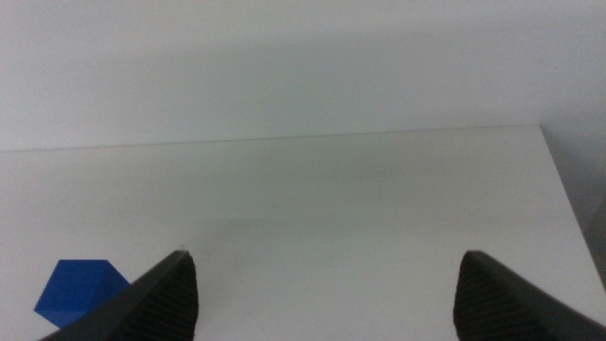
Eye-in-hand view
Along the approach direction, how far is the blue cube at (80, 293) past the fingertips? 21.3 centimetres in the pointing direction.
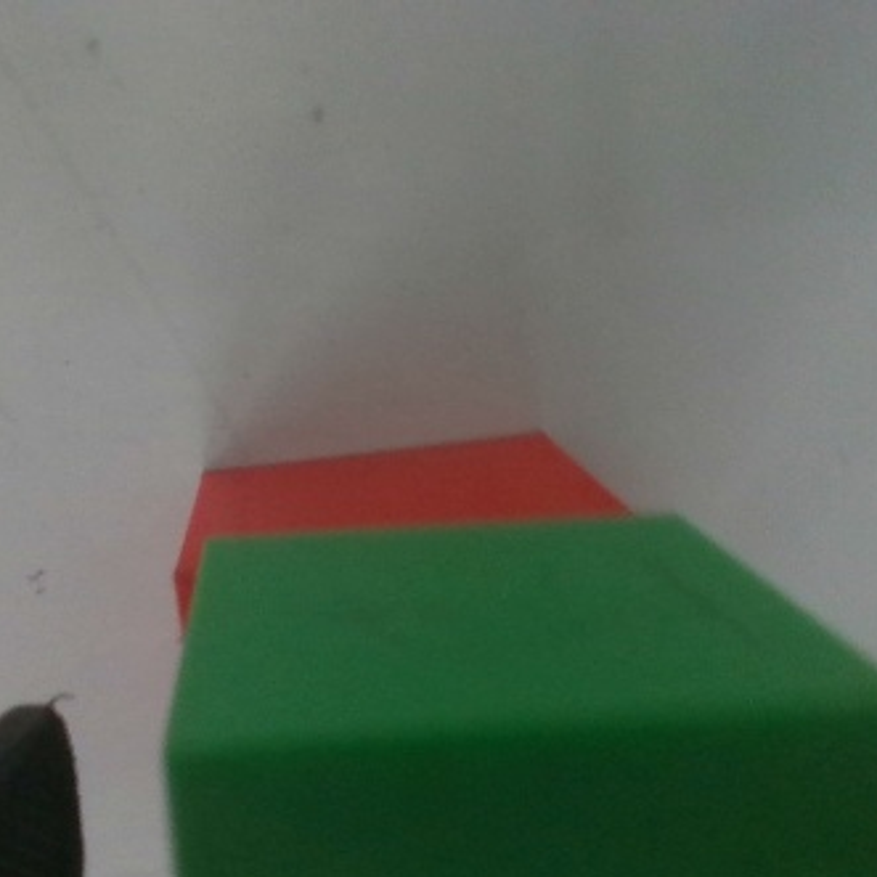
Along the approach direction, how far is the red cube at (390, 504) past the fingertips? 5.1 centimetres in the pointing direction.
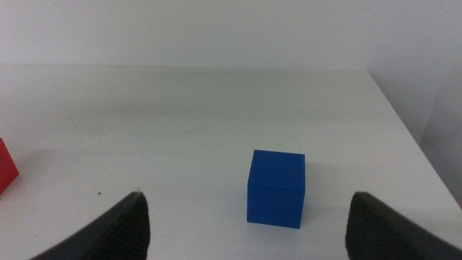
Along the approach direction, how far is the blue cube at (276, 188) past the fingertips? 14.4 centimetres in the pointing direction.
